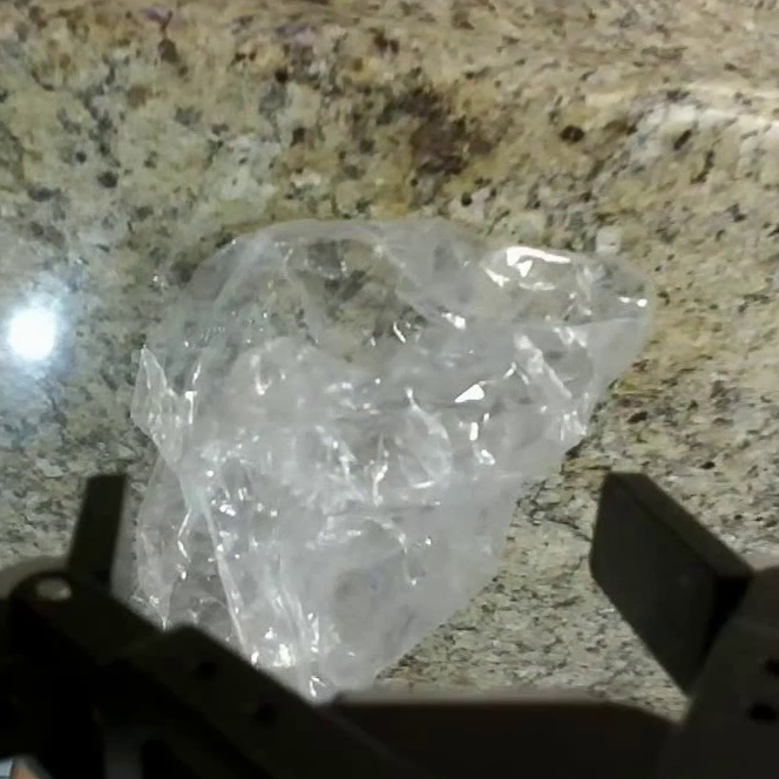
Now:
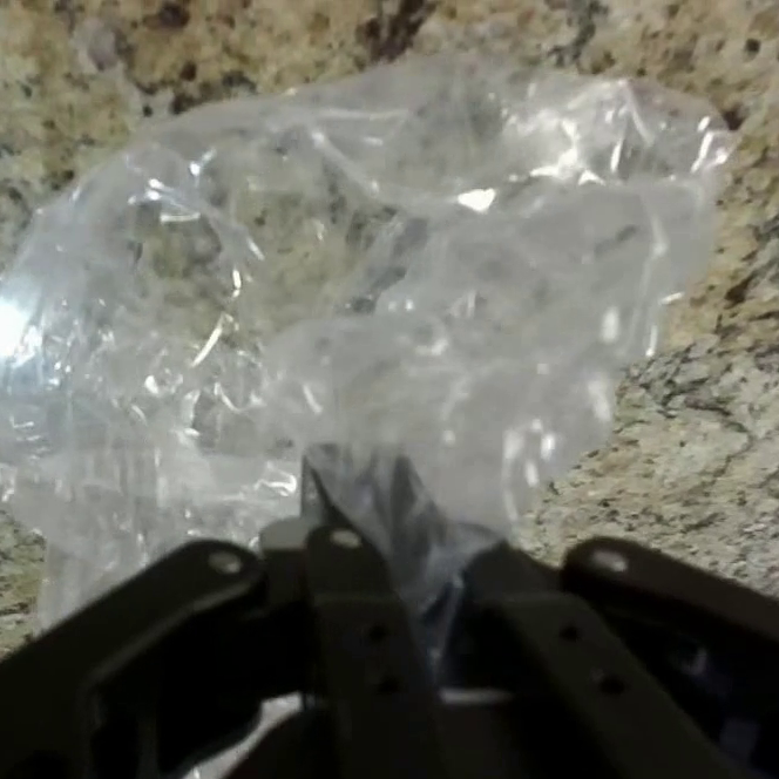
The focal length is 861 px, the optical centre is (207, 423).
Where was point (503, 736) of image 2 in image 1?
on the gripper
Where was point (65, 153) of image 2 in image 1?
[143, 323]
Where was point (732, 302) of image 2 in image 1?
[570, 456]
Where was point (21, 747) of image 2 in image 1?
on the gripper
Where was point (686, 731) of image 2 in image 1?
on the gripper
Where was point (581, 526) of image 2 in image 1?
[477, 593]
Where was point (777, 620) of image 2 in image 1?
on the gripper
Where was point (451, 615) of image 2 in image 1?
on the gripper
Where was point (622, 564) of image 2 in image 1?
on the gripper
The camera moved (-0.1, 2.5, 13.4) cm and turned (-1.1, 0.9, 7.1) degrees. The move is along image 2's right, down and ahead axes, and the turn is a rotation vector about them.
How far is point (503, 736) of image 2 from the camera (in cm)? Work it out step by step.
In image 1: it moves with the camera, so can't triangulate
Estimated depth ≈ 9.0 cm
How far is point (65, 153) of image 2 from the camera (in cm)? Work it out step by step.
In image 1: (143, 323)
Lens distortion: small
Without the rotation = (143, 323) rotated by (1.1, -0.9, -7.1) degrees = (116, 316)
Shift in y = 316 - 153 = 163 px
Pixels from centre = 316 - 423 = -107 px
Depth = (focal length × move down - pixels from centre × move ahead) / shift = (861 × 2.5 - (-107) × 13.4) / 163 = (2152.5 - (-1433.8)) / 163 = 3586.3 / 163 = 22.0 cm
